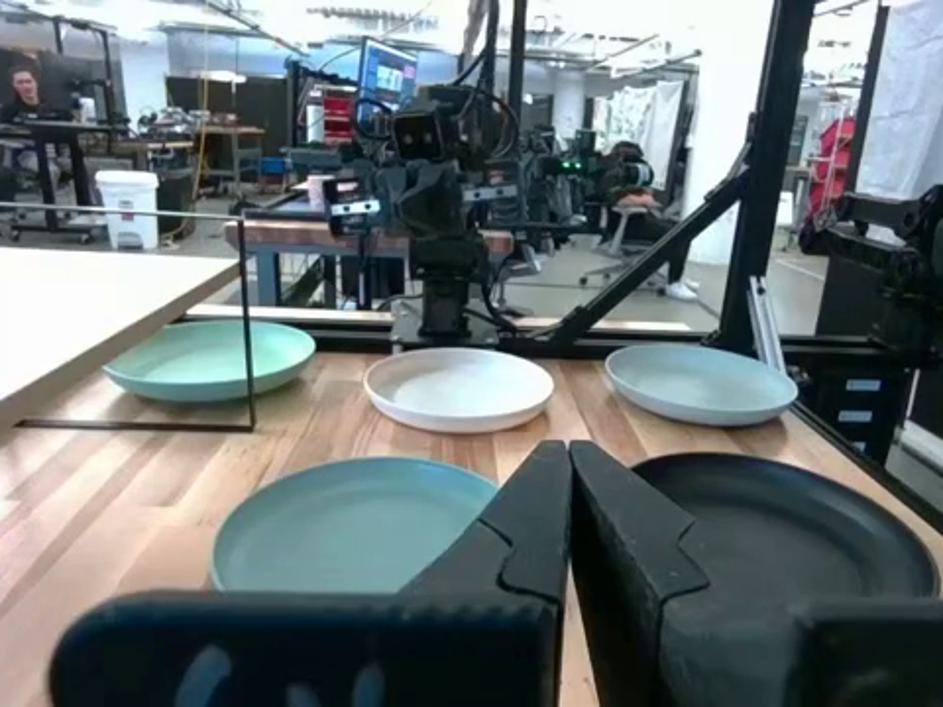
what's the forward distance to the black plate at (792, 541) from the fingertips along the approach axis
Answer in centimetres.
27
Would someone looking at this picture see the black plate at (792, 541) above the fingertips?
no
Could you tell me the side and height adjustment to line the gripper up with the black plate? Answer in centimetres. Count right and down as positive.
18, 21
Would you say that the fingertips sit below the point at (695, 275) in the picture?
yes
